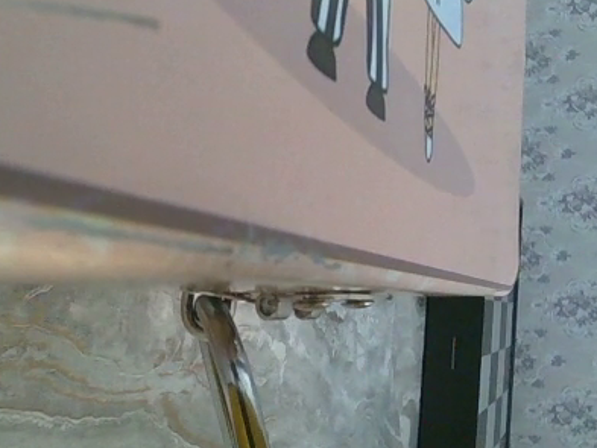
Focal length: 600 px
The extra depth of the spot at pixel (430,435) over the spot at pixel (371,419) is 8.5 cm.
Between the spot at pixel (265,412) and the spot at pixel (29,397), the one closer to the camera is the spot at pixel (29,397).
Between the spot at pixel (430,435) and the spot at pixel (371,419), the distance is 10.7 cm.
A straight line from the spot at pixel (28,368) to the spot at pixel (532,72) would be 70.6 cm long.
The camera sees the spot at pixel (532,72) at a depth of 71.2 cm.
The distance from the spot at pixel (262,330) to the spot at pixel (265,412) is 3.1 cm.
